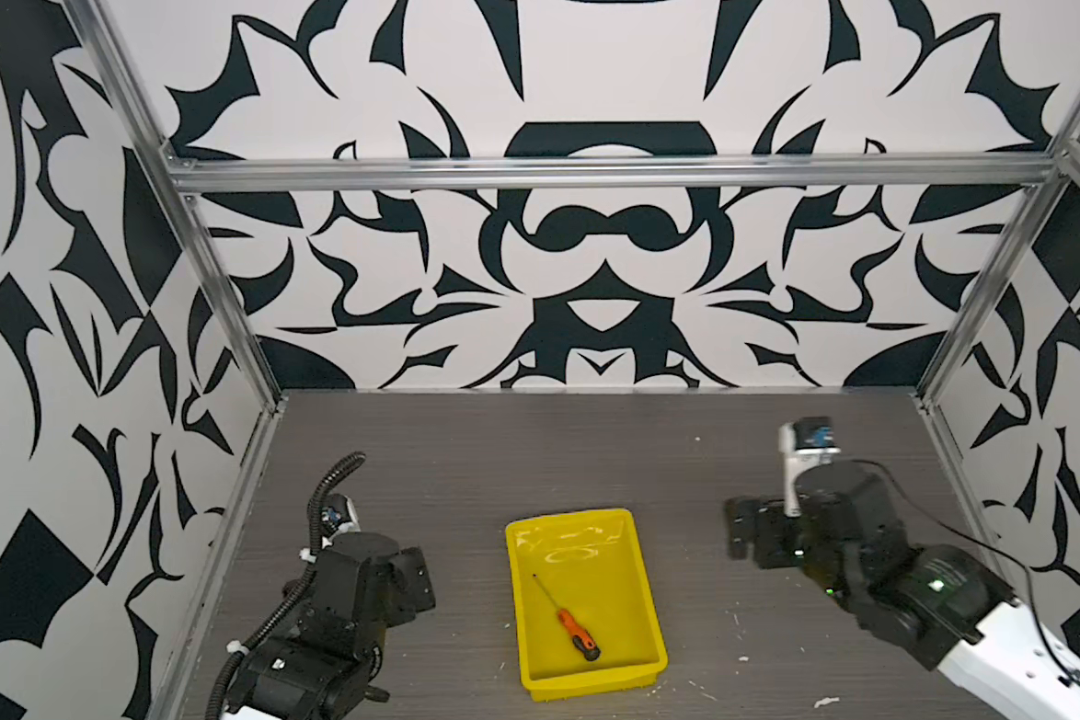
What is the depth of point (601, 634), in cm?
93.1
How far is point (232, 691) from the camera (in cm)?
51.4
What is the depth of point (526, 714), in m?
0.884
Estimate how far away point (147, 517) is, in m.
0.945
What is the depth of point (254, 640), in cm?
56.5
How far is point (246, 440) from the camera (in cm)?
123.9
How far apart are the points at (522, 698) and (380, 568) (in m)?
0.384
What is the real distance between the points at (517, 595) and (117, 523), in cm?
51.0
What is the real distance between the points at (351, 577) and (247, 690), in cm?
10.8
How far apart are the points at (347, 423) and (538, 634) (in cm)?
58.0
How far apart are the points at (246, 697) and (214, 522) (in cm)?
70.1
